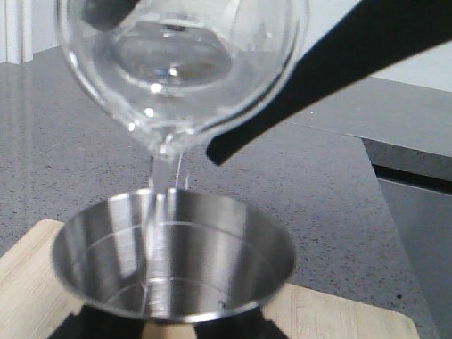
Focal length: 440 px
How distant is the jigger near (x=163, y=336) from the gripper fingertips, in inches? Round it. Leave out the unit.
2

